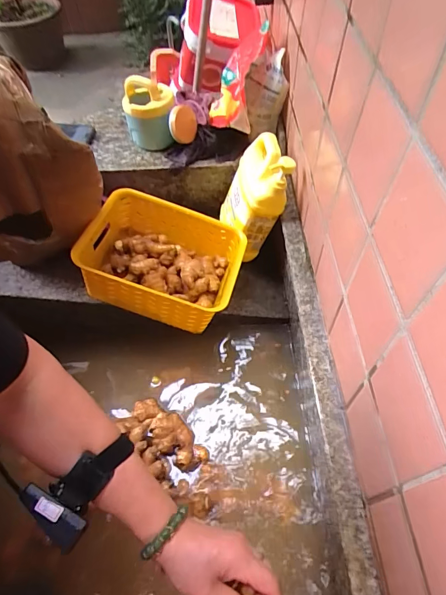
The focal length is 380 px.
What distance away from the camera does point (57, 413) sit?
0.354 metres

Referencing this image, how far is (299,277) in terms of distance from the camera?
60.4cm

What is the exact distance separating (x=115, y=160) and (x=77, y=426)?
582 mm

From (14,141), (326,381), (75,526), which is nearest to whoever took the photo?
(75,526)

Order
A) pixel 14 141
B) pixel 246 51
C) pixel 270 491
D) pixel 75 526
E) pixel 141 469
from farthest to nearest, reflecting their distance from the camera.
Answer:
pixel 246 51 → pixel 270 491 → pixel 14 141 → pixel 141 469 → pixel 75 526

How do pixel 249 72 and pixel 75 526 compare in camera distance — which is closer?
pixel 75 526

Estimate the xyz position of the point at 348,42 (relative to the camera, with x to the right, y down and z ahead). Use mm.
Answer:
(132, -267, 395)

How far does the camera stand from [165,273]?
2.170 ft

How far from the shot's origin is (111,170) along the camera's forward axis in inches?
29.82

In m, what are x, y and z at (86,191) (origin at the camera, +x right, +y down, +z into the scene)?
(-0.194, -0.151, 0.539)

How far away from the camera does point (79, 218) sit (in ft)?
1.971

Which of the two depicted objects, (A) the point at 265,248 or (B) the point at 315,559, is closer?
(B) the point at 315,559

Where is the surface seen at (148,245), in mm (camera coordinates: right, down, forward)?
(-136, -94, 688)

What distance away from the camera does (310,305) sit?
574 millimetres

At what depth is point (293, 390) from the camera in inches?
26.19

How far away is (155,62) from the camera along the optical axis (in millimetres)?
1232

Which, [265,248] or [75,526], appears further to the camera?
[265,248]

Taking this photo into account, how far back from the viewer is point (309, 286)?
0.591 meters

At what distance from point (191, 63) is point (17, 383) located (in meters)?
0.976

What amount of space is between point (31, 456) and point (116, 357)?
403mm

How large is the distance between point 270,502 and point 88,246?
497 millimetres

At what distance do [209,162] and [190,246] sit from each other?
17.8cm

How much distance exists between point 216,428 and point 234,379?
9.1 cm
